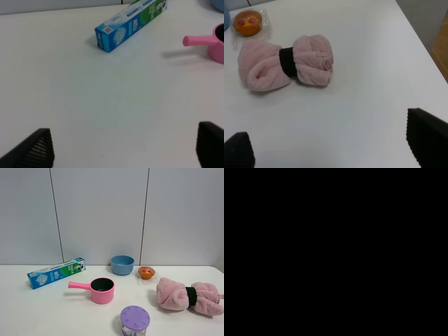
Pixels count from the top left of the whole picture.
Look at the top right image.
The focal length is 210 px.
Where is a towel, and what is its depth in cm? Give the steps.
Position in the image: (311, 59)
Edges: (238, 66), (333, 59)
Apparent size = sqrt((333 - 238)^2 + (66 - 59)^2) = 95 px
True size: about 17.2 cm
Distance = focal length * true size / apparent size = 210 * 17.2 / 95 = 38.0 cm
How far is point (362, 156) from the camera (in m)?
0.321
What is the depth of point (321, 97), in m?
0.397
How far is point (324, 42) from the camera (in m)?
0.385
